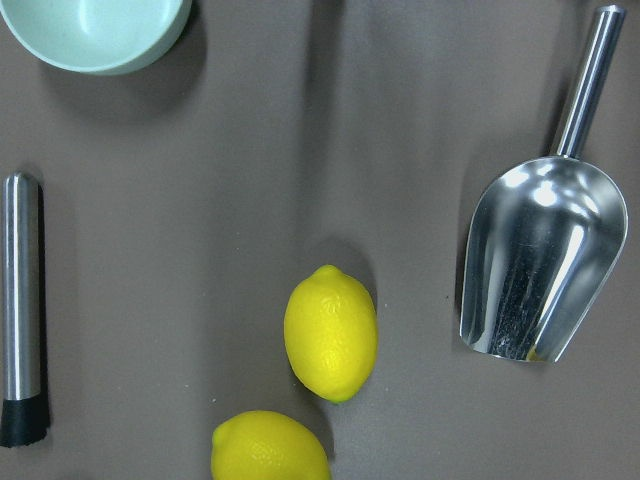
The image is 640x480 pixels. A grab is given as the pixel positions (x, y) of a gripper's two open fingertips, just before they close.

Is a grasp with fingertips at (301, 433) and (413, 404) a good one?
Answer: No

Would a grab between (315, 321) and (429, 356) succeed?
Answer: No

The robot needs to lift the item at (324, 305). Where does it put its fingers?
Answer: [[272, 338], [392, 321]]

